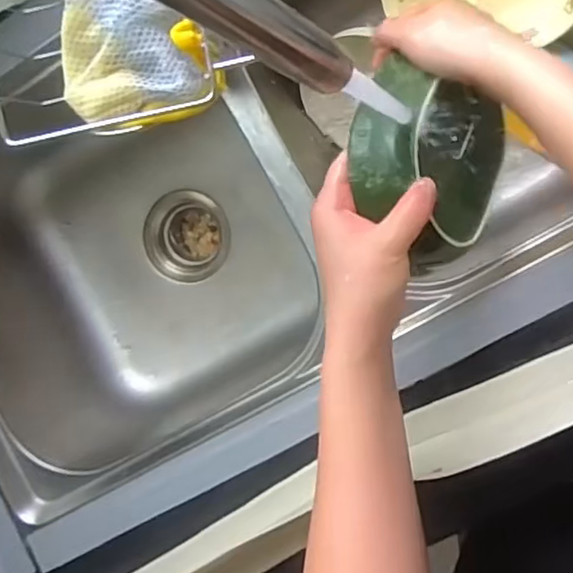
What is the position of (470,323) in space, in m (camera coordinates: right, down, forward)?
(0.151, 0.026, 0.507)

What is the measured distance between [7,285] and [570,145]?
25.19 inches

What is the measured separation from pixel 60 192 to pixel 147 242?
0.384 feet

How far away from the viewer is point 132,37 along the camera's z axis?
11.74 inches

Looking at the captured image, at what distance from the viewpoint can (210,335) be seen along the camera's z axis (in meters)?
0.777

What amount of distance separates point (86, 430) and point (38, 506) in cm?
7.3

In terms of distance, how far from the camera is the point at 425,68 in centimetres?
39.0

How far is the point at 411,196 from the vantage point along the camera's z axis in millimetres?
364

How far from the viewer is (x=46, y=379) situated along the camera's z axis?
0.781 metres

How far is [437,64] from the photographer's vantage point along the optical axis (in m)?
0.379

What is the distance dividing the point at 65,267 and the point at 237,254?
0.670 feet

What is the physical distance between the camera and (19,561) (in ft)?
2.182

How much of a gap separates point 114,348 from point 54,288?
0.325ft

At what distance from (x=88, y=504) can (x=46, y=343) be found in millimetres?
220

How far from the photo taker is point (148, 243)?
31.20 inches

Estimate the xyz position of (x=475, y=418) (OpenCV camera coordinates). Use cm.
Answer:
(14.6, 9.5, 48.8)

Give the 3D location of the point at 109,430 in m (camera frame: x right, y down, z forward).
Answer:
(-0.170, 0.135, 0.692)

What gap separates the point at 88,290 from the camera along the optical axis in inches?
31.49
